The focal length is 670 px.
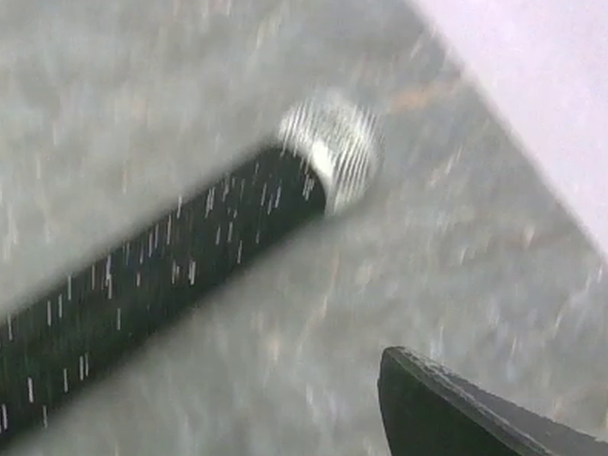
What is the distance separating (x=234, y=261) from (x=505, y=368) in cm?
12.5

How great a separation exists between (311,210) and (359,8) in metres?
0.21

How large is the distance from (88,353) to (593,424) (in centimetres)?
20.5

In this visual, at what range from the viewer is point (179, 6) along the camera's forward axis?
395mm

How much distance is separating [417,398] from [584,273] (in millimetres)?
238

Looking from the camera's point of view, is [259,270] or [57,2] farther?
[57,2]

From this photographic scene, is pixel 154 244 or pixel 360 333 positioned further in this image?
pixel 360 333

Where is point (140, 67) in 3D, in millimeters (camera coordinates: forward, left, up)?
(354, 88, 86)

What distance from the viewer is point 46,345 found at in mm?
208

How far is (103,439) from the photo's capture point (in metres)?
0.22

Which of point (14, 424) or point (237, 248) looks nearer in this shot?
point (14, 424)

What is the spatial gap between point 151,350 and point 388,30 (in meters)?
0.27

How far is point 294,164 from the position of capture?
276 millimetres

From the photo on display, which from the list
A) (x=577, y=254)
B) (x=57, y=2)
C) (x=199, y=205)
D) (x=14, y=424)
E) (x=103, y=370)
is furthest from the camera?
(x=57, y=2)

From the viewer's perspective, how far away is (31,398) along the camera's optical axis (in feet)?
0.66

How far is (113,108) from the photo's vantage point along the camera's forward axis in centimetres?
33.0

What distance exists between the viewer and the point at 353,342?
280 mm

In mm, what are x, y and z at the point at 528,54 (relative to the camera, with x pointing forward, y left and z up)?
(414, -125, 97)

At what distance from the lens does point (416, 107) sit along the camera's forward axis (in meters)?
0.39

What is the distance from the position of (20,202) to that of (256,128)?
125 mm

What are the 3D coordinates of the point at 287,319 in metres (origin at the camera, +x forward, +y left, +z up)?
(0.278, 0.008, -0.038)

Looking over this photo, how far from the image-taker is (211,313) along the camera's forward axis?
269 mm

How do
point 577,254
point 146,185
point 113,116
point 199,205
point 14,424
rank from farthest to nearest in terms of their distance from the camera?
point 577,254 → point 113,116 → point 146,185 → point 199,205 → point 14,424
